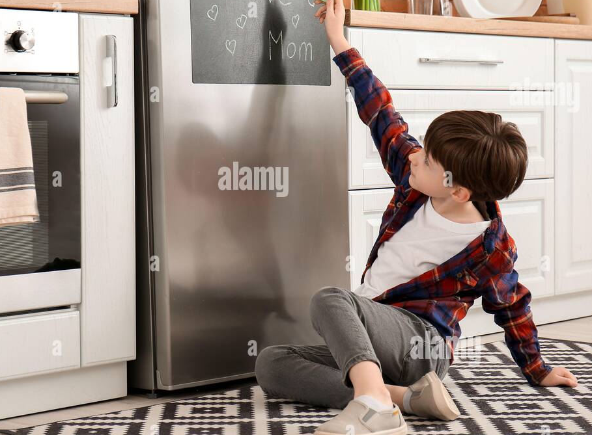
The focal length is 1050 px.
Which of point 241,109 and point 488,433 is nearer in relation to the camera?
point 488,433

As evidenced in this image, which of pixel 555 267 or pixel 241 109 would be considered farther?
pixel 555 267

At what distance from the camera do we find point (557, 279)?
3121 millimetres

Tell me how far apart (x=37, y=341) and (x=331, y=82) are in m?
0.93

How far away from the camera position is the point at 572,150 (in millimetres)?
3171

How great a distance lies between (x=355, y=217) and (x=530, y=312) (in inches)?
21.6

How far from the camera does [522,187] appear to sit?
2993 millimetres

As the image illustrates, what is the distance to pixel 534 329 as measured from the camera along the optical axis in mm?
2241

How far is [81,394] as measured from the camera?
218 cm

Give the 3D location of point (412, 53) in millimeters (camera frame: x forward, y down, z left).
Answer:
(2695, -419, -297)

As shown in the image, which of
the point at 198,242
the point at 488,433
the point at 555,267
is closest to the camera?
the point at 488,433

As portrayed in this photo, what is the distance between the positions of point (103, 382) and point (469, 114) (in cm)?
94

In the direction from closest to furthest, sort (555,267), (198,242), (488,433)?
(488,433)
(198,242)
(555,267)

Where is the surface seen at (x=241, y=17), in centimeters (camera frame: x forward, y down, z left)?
(231, -44, 12)

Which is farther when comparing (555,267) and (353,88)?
(555,267)

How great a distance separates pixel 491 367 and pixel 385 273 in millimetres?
470

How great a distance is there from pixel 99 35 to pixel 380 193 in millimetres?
857

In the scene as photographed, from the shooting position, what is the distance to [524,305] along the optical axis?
87.8 inches

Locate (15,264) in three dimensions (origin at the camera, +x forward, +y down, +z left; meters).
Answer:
(2.04, 0.09, 0.55)

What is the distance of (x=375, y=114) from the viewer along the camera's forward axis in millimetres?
2334

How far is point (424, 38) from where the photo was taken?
8.94ft

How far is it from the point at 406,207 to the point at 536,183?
0.95 metres

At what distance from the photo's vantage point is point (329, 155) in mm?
2489
